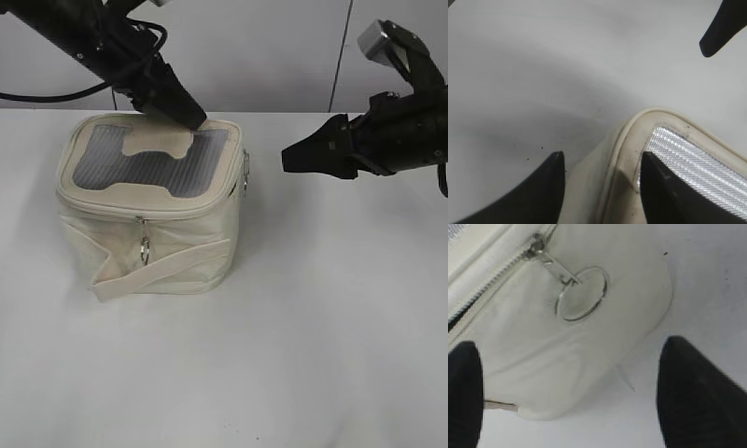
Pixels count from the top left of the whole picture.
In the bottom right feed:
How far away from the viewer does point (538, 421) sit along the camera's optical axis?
25.0cm

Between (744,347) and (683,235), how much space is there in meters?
0.068

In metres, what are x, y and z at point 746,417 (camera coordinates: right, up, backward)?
(0.026, -0.014, -0.084)

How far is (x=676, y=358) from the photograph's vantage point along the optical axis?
107 millimetres

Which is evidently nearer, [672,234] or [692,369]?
[692,369]

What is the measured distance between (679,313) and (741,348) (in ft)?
0.114

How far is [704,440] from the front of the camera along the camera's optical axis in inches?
3.57

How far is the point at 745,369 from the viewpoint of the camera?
0.215m

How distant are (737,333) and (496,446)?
0.143m

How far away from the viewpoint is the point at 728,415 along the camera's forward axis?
3.34 inches

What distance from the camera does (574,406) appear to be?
24.5 cm

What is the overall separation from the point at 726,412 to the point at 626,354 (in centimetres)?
15.4

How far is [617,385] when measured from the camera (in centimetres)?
23.8

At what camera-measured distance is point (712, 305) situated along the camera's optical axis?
22.8 centimetres

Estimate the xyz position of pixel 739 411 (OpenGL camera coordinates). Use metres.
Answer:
(0.026, -0.014, -0.086)

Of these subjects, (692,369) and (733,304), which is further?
(733,304)

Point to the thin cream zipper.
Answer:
(495, 275)
